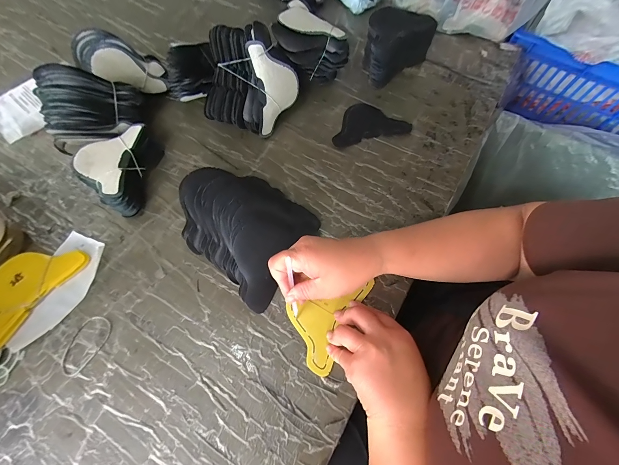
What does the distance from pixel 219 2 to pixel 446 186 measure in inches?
25.41

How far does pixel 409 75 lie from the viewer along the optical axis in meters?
0.55

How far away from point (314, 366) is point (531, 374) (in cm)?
21.2

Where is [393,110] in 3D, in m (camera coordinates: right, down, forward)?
(0.154, -0.223, 0.508)

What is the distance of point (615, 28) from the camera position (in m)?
0.47

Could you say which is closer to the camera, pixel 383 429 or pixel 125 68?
pixel 383 429

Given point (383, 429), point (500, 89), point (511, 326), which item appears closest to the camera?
point (511, 326)

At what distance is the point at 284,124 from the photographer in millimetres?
499

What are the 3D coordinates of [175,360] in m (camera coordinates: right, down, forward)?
(-0.165, 0.158, 0.342)

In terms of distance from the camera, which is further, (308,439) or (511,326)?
(308,439)

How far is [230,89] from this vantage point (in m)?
0.47

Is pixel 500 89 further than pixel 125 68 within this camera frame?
Yes

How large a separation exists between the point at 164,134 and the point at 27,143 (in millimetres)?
235

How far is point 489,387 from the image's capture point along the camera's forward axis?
218 mm

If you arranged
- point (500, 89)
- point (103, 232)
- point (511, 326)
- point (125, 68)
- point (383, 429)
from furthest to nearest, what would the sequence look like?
point (500, 89) → point (125, 68) → point (103, 232) → point (383, 429) → point (511, 326)

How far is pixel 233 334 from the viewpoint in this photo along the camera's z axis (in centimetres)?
35.4

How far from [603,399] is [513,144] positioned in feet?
2.13

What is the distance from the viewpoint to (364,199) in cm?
43.1

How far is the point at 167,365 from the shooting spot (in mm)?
340

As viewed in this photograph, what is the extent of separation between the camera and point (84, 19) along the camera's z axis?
61.6cm

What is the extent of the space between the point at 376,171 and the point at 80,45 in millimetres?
524

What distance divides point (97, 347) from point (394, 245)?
0.39 metres

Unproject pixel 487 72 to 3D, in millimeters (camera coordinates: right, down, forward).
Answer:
(348, -313, 543)
